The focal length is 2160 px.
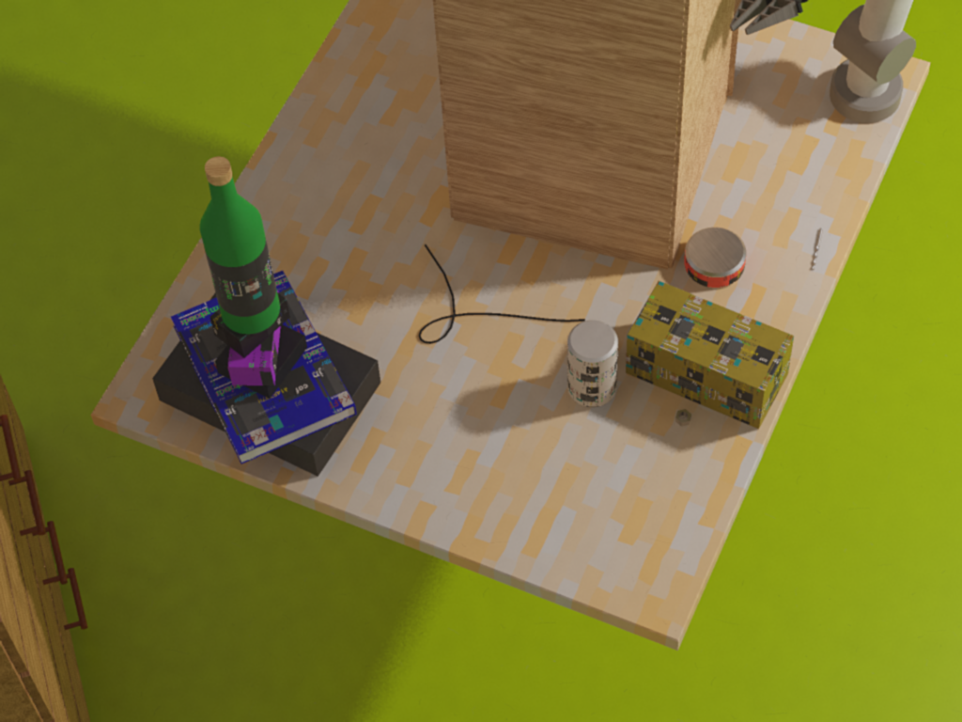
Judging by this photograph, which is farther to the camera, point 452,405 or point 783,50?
point 783,50

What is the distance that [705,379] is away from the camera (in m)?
2.857

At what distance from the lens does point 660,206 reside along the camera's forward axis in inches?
114.75

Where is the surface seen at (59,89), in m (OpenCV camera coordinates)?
(-0.792, -0.510, 4.069)

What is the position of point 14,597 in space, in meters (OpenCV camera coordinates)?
(-0.606, 0.307, 2.811)

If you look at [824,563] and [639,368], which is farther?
[824,563]

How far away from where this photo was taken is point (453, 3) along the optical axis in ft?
8.833

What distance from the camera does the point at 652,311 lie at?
113.43 inches

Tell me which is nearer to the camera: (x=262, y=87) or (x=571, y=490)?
(x=571, y=490)

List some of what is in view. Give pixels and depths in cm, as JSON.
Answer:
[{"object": "bottle", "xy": [238, 255], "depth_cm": 261.3}]

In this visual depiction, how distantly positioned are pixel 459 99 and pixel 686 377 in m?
0.475

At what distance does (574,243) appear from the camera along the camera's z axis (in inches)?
120.12

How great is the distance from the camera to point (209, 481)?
3608 mm

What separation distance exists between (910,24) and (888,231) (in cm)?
48.3

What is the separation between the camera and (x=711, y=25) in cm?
282.2

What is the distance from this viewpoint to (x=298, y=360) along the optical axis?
2.879 metres

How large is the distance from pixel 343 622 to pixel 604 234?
0.843 meters

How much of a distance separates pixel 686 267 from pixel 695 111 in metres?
0.250
